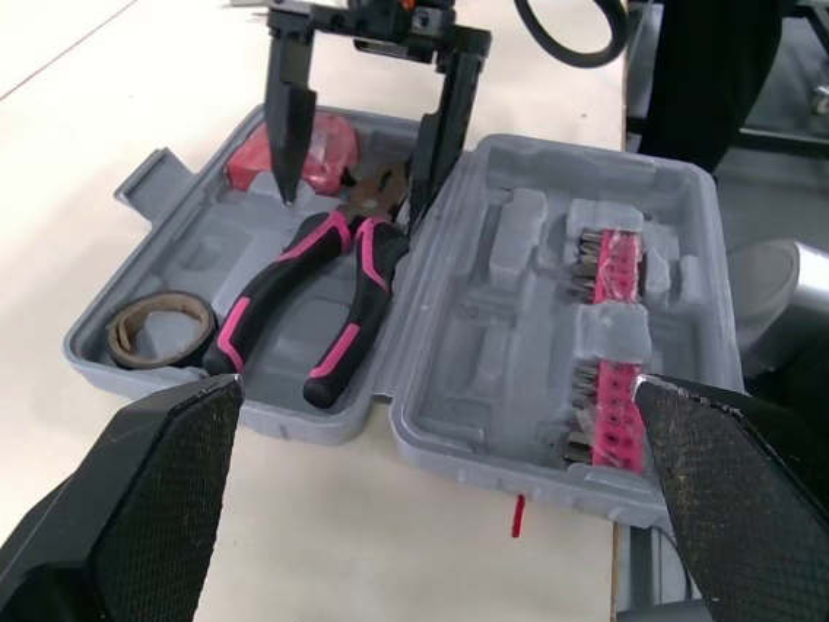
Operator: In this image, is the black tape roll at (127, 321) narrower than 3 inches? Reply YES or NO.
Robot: YES.
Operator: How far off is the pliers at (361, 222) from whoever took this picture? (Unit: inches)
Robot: Estimated at 10.6 inches.
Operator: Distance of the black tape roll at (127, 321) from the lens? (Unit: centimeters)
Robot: It's roughly 23.6 centimeters from the lens.
